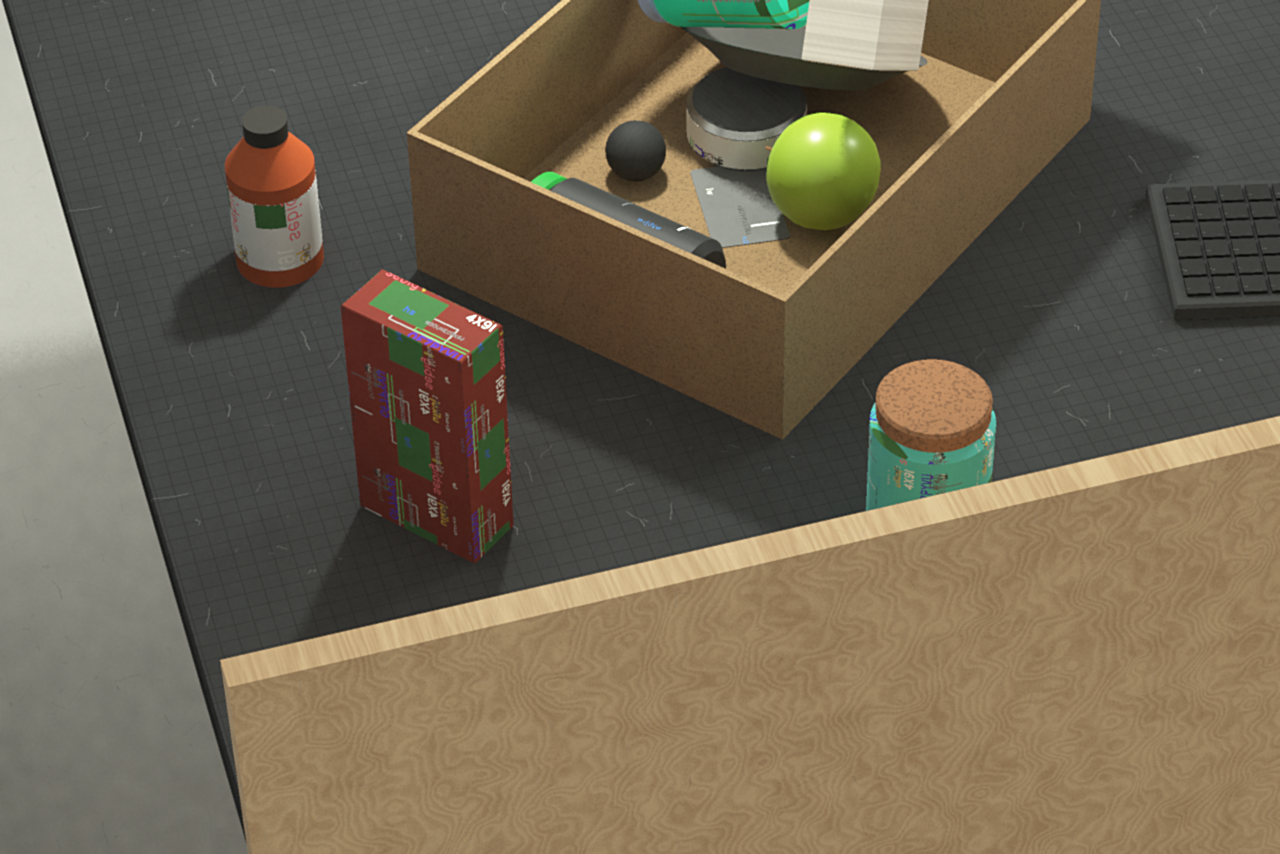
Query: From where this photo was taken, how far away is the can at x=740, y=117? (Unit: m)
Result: approximately 2.46 metres
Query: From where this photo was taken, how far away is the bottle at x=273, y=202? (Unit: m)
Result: approximately 2.35 metres
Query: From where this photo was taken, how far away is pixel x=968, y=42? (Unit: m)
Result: approximately 2.54 metres
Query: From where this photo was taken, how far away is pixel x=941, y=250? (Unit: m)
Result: approximately 2.38 metres
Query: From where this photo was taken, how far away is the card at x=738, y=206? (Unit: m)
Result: approximately 2.45 metres
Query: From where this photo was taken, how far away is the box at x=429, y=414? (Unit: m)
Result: approximately 2.14 metres
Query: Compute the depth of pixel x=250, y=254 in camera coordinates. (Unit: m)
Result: approximately 2.39 metres
